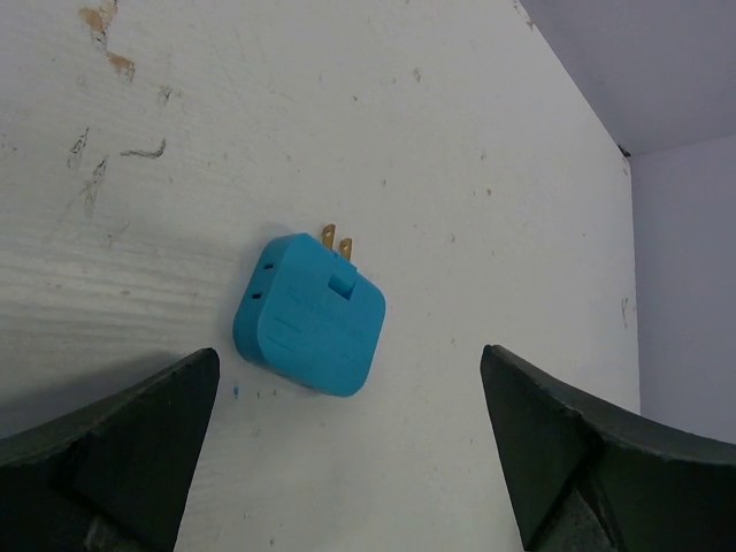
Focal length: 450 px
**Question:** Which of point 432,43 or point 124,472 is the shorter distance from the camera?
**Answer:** point 124,472

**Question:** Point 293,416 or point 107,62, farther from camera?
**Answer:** point 293,416

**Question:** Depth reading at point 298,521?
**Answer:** 185 millimeters

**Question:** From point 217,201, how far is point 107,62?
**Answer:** 55 millimeters

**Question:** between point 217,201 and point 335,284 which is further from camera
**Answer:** point 335,284

